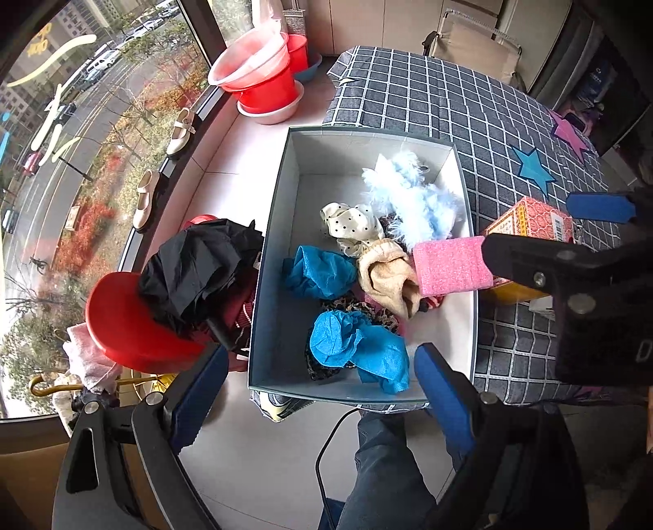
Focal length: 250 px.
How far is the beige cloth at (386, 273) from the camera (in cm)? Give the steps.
Actual span ≈ 8.3 cm
Edge pixels: (362, 250), (419, 306)
Span in the image = √((419 - 362)² + (306 - 250)²) = 80 px
Depth = focal length × actual span / span in the image = 250 × 8.3 / 80 = 25.9 cm
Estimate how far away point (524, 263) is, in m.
0.065
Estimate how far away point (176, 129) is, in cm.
79.1
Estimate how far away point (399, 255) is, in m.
0.246
